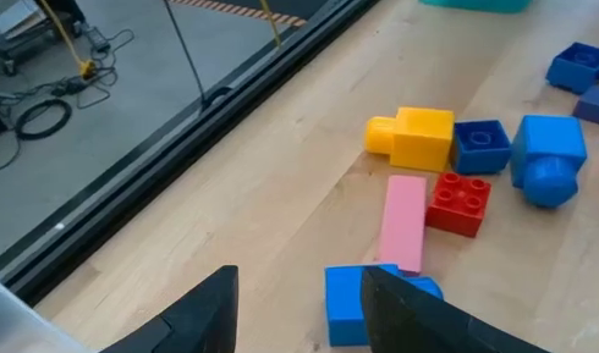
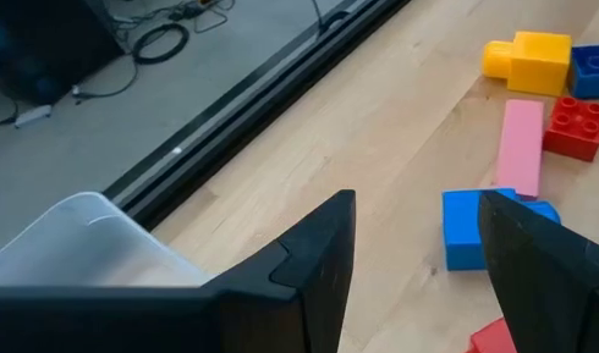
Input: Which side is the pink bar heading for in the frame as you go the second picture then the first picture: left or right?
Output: Left
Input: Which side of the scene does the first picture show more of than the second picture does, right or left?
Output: Right
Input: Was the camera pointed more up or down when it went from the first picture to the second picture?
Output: Down
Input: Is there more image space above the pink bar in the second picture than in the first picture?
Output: No
